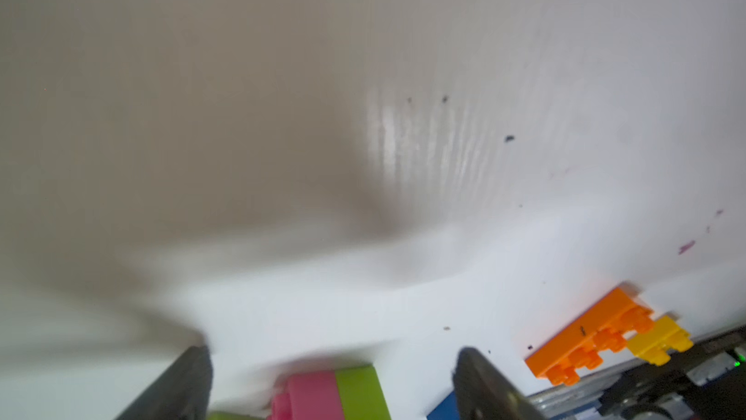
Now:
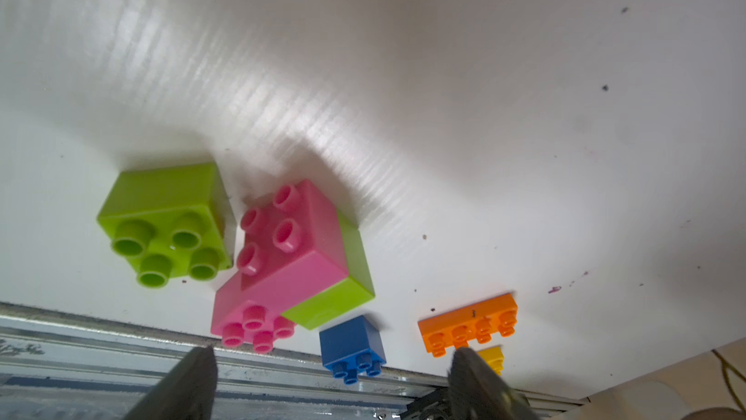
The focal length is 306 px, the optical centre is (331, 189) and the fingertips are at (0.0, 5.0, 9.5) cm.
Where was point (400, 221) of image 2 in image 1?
[410, 338]
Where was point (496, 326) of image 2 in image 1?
[625, 327]
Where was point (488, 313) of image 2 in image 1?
[602, 324]
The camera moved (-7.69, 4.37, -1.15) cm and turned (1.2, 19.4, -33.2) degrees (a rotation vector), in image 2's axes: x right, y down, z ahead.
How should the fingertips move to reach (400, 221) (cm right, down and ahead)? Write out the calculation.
Same point in image 1: (410, 338)
Lens distortion: small
With the camera's turn undone = (410, 338) rotated by (-1.2, -19.4, 33.2) degrees = (212, 338)
Parallax in x = 212 - 400 = -188 px
Pixels from centre = 212 - 331 = -119 px
Depth = (focal length · move right - pixels from centre · move ahead) / parallax = (306 · (-7.69) - (-119) · (-1.15)) / (-188) = (-2353.14 - 136.85) / (-188) = -2489.99 / (-188) = 13.2 cm
Right of the camera = (x - centre x) · depth / focal length = (400 - 331) · 13.2 / 306 = 3.0 cm
Down from the camera = (y - centre y) · depth / focal length = (221 - 189) · 13.2 / 306 = 1.4 cm
From the fingertips = (right, down, depth) - fingertips = (3.0, 1.4, 13.2) - (0.0, 5.0, 9.5) = (3.0, -3.6, 3.7) cm
If I closed now, would that point be between the fingertips? no
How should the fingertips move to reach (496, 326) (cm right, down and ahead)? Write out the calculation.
Same point in image 1: (625, 327)
Lens distortion: small
With the camera's turn undone = (625, 327) rotated by (-1.2, -19.4, 33.2) degrees = (380, 401)
Parallax in x = 380 - 496 = -116 px
Pixels from centre = 380 - 331 = 49 px
Depth = (focal length · move right - pixels from centre · move ahead) / parallax = (306 · (-7.69) - 49 · (-1.15)) / (-116) = (-2353.14 - (-56.35)) / (-116) = -2296.79 / (-116) = 19.8 cm
Right of the camera ≈ 10.8 cm
Down from the camera ≈ 8.3 cm
From the fingertips = (right, down, depth) - fingertips = (10.8, 8.3, 19.8) - (0.0, 5.0, 9.5) = (10.8, 3.3, 10.3) cm
If I closed now, would that point be between the fingertips? no
